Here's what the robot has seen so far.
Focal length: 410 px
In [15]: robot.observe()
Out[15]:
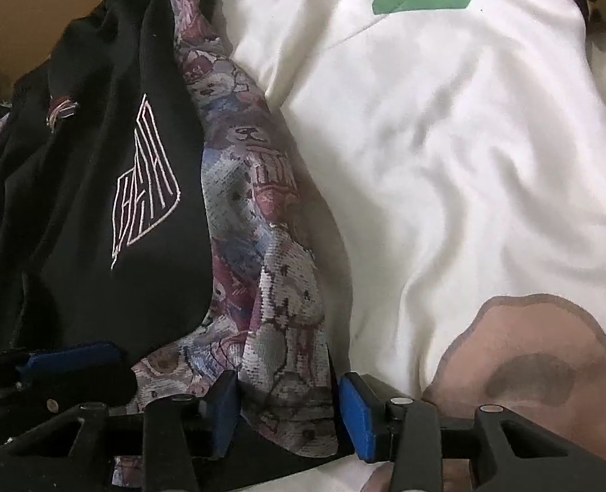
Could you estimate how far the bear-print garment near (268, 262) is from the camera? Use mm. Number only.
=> 138
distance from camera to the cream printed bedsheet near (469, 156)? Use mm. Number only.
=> 160
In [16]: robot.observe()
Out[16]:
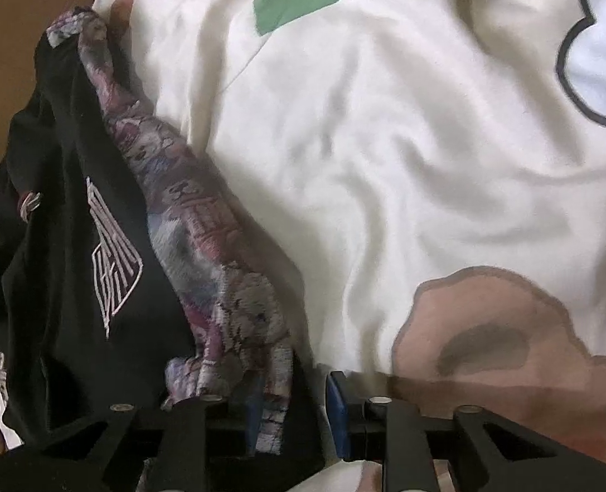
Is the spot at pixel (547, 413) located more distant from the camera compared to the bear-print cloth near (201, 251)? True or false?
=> false
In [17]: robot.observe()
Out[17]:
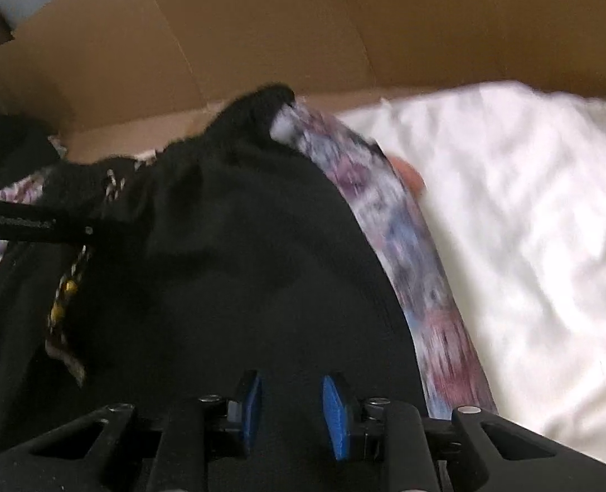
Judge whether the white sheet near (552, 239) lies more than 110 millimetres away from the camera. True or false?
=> true
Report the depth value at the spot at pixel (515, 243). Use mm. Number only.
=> 208
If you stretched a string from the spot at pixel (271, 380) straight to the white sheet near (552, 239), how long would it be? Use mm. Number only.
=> 168
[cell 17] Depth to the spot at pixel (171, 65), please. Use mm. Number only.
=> 451
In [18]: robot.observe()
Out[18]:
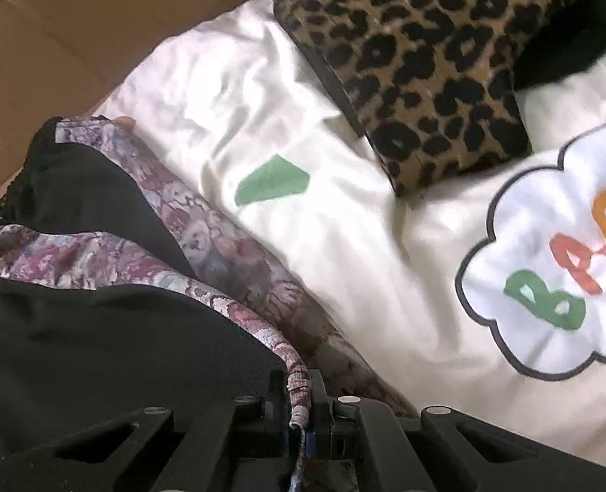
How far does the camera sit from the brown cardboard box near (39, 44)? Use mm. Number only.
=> 425
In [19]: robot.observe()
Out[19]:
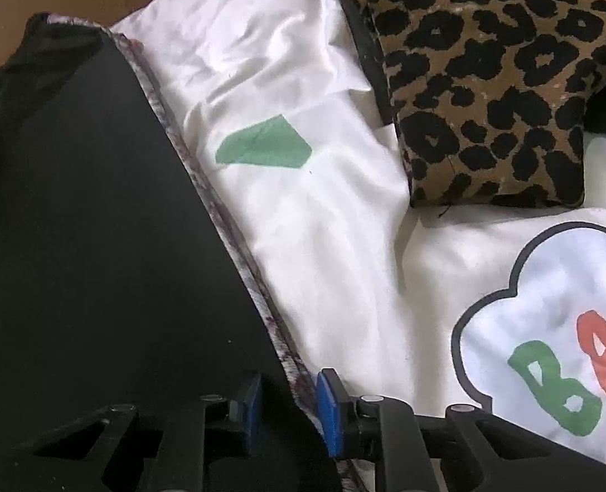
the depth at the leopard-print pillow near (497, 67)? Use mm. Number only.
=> 181
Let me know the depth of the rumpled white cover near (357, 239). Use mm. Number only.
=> 180
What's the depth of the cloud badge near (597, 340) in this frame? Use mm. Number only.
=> 145
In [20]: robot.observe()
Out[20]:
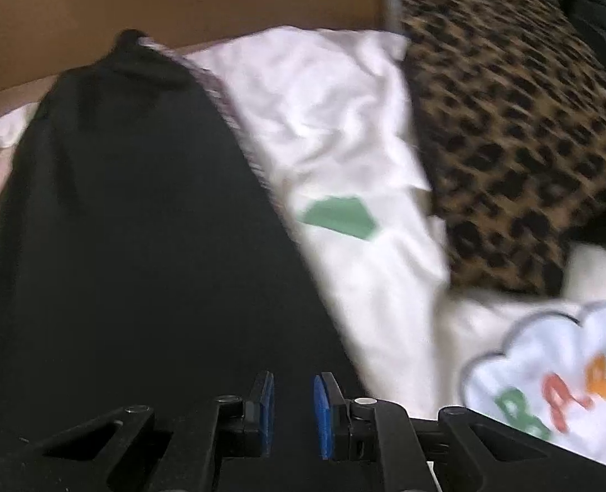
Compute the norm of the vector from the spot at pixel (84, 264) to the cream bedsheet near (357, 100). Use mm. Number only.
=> 286
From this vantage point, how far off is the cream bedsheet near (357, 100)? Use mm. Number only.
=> 378
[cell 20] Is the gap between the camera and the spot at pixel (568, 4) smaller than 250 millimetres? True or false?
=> false
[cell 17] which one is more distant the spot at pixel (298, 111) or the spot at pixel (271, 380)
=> spot at pixel (298, 111)
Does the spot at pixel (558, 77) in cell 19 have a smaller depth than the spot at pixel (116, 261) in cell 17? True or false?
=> true
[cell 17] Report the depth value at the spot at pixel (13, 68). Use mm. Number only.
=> 532
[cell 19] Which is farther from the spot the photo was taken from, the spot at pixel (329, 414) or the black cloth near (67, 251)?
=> black cloth near (67, 251)
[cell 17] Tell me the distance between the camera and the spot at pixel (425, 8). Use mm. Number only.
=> 288
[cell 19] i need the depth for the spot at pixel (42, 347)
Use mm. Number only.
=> 196
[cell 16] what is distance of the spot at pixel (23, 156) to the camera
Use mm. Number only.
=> 362
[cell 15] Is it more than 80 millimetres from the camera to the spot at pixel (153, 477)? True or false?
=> false
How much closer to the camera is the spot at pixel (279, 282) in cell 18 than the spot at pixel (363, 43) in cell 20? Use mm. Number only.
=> 185
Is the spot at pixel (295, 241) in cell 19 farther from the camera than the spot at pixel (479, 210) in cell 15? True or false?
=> true
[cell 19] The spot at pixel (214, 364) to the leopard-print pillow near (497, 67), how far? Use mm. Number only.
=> 197
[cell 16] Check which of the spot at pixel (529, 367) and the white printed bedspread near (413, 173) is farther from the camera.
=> white printed bedspread near (413, 173)
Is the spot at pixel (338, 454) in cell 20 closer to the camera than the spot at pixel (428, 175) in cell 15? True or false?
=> true
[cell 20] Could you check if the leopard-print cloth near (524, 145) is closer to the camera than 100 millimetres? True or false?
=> false
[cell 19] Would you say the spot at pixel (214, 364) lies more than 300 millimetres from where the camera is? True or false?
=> false
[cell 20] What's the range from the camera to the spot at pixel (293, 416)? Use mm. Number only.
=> 230
